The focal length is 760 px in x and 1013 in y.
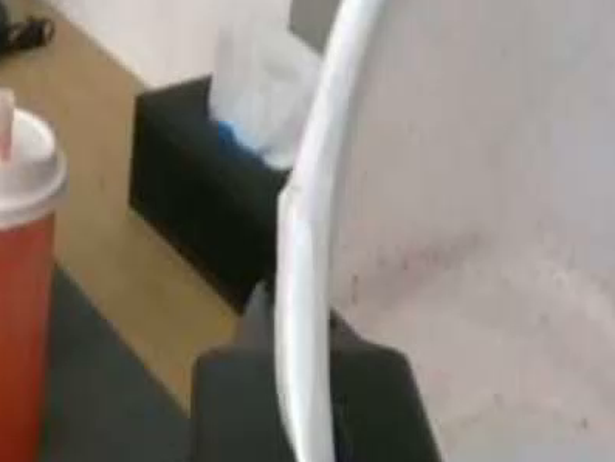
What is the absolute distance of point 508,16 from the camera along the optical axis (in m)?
0.19

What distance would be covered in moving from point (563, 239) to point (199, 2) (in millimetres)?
769

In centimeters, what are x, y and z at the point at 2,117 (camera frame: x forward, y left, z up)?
(41.1, 17.2, 4.8)

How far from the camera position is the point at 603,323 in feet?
0.72

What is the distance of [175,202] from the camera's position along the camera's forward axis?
0.75m

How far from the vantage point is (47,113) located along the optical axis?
2.933ft

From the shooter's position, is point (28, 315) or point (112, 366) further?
point (112, 366)

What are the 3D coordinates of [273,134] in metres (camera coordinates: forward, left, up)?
(0.737, 0.035, 0.068)

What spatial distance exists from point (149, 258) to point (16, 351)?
28.5 centimetres

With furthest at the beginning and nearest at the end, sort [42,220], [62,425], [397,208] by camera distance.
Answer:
[62,425] → [42,220] → [397,208]

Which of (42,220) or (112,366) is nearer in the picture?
(42,220)

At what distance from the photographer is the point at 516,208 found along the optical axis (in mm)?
212

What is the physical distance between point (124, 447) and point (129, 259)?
20.5 cm

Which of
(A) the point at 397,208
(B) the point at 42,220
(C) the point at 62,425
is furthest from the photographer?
(C) the point at 62,425

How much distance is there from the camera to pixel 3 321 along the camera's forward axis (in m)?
0.45

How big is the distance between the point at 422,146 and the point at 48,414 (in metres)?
0.46

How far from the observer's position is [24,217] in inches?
16.65

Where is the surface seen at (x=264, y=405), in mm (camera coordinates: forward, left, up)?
(111, 7, -20)

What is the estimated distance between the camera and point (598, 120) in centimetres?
20.6

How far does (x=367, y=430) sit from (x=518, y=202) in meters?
0.12

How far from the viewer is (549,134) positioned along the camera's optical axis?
0.676 feet

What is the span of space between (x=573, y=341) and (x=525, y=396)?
1.9cm
